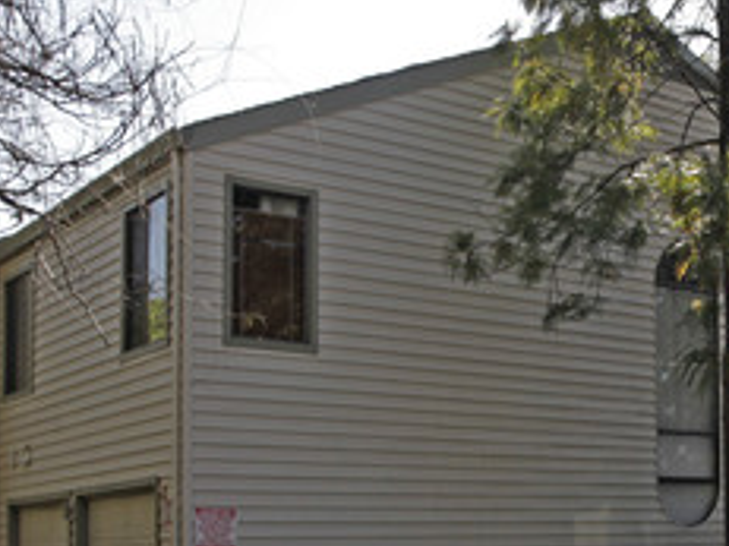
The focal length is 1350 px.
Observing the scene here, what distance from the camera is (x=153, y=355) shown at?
1374 centimetres

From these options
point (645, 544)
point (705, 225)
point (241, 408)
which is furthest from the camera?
point (645, 544)

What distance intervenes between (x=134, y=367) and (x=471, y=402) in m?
3.54

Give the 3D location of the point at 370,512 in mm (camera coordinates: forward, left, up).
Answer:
(13821, -71, -2452)

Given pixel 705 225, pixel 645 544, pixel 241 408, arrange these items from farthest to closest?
1. pixel 645 544
2. pixel 241 408
3. pixel 705 225

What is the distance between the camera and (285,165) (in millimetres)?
13923

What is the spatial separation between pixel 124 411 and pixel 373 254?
9.94 ft

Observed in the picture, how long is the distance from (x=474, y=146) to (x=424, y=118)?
2.37 ft

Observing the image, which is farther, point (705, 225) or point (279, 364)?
point (279, 364)

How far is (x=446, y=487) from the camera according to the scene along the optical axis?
1434 cm

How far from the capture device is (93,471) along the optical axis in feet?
49.7

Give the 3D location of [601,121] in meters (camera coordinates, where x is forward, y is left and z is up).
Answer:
(12.98, -2.28, 1.46)

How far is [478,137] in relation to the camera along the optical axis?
15.3 m

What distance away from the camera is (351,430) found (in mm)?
13886

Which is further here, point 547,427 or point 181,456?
point 547,427

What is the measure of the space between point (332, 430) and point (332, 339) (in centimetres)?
93

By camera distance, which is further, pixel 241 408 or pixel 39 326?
pixel 39 326

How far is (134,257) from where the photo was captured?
48.8 ft

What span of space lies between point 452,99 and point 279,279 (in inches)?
119

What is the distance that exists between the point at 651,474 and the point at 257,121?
6325 mm

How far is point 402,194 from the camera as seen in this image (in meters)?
14.6

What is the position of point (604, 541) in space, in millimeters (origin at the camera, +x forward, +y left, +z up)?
(15387, -2778, -3122)

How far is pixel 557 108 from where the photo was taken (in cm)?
1285
